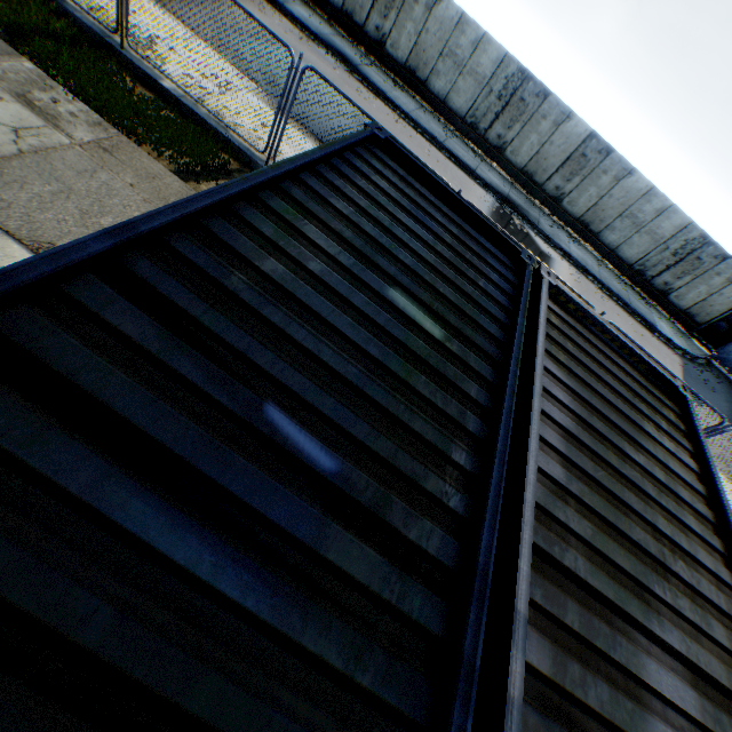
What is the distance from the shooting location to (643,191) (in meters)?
16.5

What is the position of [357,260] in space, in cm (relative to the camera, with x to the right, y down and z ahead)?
(-7, -84, 290)

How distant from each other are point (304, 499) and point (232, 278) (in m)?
1.31

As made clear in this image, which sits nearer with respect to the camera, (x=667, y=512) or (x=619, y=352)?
(x=667, y=512)

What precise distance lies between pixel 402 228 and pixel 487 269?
43.6 inches

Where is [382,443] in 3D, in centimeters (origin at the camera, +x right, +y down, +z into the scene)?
(9, 43, 204)

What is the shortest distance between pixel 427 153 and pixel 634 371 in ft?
43.4

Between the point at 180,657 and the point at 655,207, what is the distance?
73.1 ft

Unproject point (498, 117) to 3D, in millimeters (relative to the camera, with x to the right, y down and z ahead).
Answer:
(6085, -11459, 16859)

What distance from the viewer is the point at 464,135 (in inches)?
697

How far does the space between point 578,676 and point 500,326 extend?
8.37 feet

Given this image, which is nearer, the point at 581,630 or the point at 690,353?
the point at 581,630

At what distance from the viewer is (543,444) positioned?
9.28ft

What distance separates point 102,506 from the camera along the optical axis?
1.29 meters

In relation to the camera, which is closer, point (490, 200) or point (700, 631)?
point (700, 631)

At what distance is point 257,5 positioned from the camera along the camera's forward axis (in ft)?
46.2

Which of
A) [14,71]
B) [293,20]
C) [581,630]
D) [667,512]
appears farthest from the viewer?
[293,20]

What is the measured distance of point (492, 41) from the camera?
15.4 meters

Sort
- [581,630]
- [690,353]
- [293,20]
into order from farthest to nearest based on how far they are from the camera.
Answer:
[690,353]
[293,20]
[581,630]

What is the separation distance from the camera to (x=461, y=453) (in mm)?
2307

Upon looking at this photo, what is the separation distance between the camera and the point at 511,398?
271 centimetres

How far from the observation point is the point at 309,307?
7.64 ft

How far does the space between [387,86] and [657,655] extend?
781 inches
